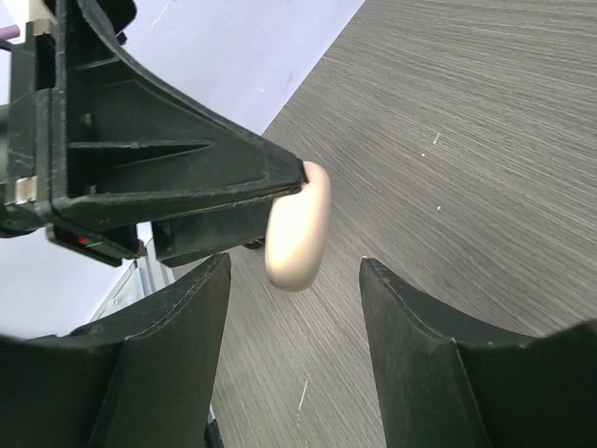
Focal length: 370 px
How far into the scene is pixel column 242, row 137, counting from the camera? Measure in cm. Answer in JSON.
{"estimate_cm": 13.8}
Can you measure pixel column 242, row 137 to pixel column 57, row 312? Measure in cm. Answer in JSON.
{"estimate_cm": 62.7}
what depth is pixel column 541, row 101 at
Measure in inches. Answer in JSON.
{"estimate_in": 10.4}
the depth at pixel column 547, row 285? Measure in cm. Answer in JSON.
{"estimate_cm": 21.7}
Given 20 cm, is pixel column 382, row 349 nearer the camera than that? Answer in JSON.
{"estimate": true}
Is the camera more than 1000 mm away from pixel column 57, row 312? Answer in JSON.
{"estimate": false}
